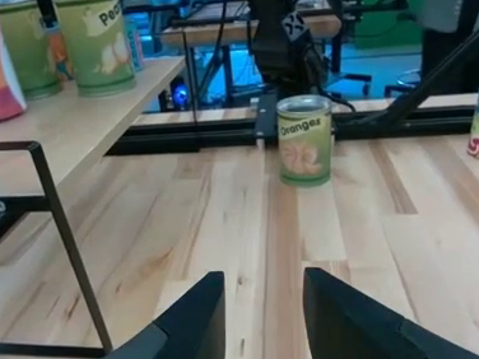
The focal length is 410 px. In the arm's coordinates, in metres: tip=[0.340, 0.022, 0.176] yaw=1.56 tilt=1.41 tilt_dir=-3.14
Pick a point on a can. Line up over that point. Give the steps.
Can: at (303, 110)
Where the gripper would land: below the image
Offset right in the image ≈ 0.079 m
Offset up in the image ≈ 0.406 m
Image right, in the arm's axes = (cos(yaw), sin(yaw)) = (cos(1.56), sin(1.56)) = (0.011, 1.000)
Image up, in the arm's axes = (-sin(yaw), cos(yaw)) = (-1.000, 0.011)
Move = offset right · image right + offset up · image up = 0.079 · (0.011, 1.000) + 0.406 · (-1.000, 0.011) = (-0.405, 0.083) m
Goal = tip + move = (0.340, 0.022) + (-0.405, 0.083) = (-0.065, 0.105) m
Distance to move = √((-0.405)² + 0.083²) = 0.413 m
Lined up already (within 0.02 m)? 0.413 ≥ 0.02, so no
